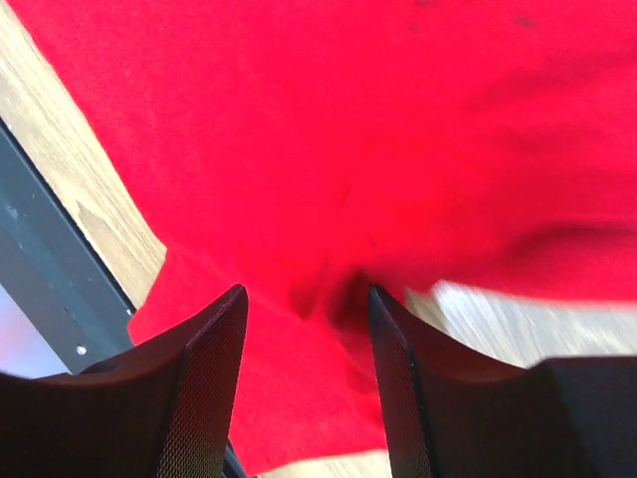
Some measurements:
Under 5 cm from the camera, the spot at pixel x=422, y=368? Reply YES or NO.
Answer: NO
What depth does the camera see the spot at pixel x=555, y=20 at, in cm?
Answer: 12.4 cm
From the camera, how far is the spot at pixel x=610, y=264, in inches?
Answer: 5.8 in
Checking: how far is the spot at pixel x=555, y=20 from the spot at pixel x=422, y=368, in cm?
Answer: 12.2 cm
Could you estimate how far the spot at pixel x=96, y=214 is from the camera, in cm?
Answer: 25.0 cm
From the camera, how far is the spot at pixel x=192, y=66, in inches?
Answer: 6.9 in
